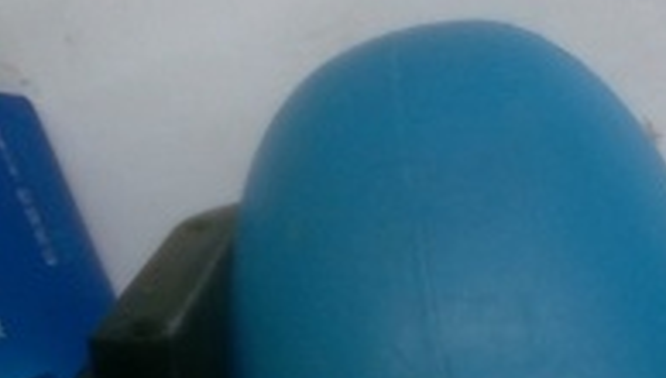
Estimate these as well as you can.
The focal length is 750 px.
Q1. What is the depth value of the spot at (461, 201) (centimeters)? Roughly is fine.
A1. 8 cm

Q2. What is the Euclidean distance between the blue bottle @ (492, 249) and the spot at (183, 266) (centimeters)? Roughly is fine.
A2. 4 cm

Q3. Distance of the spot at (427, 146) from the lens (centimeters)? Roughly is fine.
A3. 8 cm

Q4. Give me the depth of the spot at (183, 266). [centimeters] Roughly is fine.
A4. 9 cm

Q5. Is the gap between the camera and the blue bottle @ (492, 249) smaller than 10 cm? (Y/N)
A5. Y

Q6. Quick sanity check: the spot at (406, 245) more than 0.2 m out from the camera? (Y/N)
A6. N

